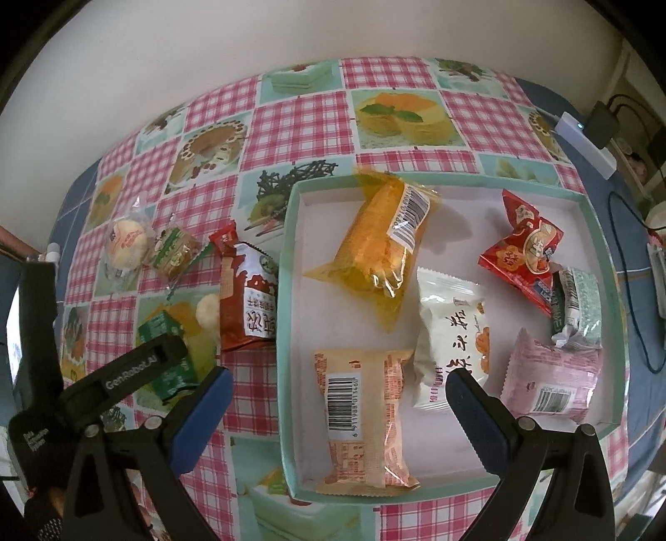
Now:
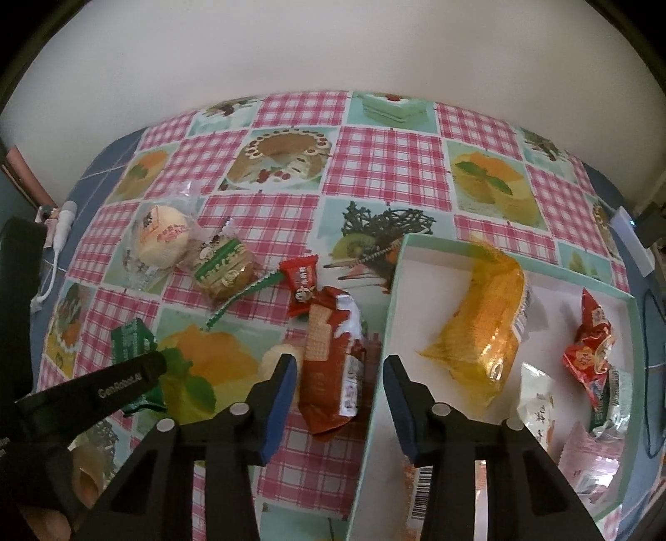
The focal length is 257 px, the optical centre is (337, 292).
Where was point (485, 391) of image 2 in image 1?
[382, 302]
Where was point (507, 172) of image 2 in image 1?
[417, 103]
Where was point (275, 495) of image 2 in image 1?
[237, 427]
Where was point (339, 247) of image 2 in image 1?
[255, 211]
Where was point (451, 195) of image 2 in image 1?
[354, 138]
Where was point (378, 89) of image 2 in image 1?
[285, 64]
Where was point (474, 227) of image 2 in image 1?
[377, 160]
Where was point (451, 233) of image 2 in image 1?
[352, 172]
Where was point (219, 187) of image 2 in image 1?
[165, 192]
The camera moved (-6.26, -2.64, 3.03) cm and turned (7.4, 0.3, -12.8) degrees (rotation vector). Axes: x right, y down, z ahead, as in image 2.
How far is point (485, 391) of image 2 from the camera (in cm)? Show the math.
Match in image 1: (382, 302)
Lens distortion: too large to triangulate
Estimated depth ≈ 12.1 cm
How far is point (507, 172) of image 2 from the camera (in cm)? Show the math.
Match in image 1: (417, 103)
Lens distortion: too large to triangulate
Estimated depth ≈ 22.9 cm
